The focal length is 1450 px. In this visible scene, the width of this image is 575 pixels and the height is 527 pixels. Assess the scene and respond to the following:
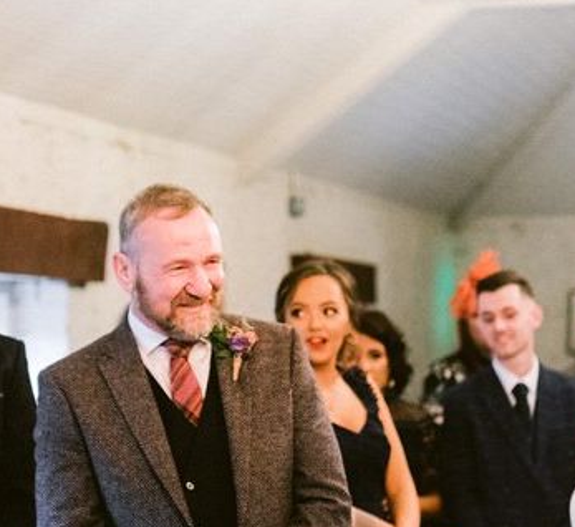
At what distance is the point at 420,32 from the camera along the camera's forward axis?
6441mm

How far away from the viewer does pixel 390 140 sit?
824 centimetres

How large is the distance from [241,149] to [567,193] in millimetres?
3980

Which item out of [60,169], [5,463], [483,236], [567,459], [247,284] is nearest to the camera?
[5,463]

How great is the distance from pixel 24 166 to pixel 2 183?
0.16 meters

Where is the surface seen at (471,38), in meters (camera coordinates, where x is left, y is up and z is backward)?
(-0.95, 1.16, -7.55)

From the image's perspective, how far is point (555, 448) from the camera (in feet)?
14.7

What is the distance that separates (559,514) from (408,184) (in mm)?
5026

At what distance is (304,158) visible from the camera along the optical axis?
24.9ft

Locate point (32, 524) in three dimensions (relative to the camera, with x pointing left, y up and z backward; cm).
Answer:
(57, -58, -327)

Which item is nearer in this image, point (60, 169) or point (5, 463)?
point (5, 463)

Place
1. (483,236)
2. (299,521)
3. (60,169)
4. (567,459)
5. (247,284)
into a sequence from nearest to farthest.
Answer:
1. (299,521)
2. (567,459)
3. (60,169)
4. (247,284)
5. (483,236)

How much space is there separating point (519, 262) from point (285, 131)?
4208 millimetres

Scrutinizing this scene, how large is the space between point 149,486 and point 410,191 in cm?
695

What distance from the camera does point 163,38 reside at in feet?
17.8

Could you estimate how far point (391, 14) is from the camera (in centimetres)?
635

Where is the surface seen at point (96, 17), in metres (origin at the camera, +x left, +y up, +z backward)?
(0.63, 0.82, -5.00)

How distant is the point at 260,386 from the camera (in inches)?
108

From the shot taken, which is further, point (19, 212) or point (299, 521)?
point (19, 212)

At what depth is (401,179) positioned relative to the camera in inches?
358

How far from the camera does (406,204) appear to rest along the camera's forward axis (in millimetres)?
9675

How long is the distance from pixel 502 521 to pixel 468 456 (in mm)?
236

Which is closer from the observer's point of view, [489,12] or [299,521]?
[299,521]
